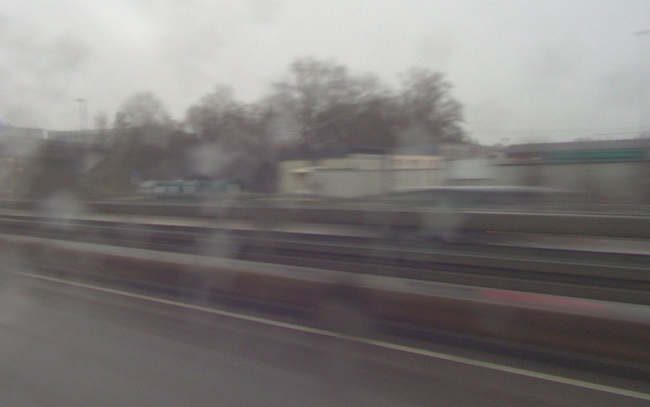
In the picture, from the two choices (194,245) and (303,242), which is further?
(194,245)

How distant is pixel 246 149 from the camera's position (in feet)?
150

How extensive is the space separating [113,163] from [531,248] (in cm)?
6151

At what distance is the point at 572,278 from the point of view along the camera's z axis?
5439 millimetres

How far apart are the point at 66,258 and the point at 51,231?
612 mm

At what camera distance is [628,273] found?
527cm

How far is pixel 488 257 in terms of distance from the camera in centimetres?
594

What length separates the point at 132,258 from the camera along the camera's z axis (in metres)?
10.8

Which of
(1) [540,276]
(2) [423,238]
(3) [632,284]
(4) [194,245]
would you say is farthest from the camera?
(4) [194,245]

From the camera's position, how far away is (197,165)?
46.5 m

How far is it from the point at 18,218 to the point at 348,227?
935 cm

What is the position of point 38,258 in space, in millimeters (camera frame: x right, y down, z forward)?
(-5553, 1050, 10340)

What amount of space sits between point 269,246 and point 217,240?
986mm

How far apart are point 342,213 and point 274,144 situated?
151 ft

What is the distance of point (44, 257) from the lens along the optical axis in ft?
34.1

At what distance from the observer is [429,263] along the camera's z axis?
20.4ft

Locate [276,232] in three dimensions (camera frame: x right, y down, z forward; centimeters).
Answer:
(-71, 40, 809)

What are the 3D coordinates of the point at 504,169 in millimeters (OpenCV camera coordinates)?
(9109, -1726, 30454)

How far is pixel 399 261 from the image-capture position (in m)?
6.44

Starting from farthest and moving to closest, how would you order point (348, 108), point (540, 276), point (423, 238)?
point (348, 108) → point (423, 238) → point (540, 276)

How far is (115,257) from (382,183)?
20.6ft

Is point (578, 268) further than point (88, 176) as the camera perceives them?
No
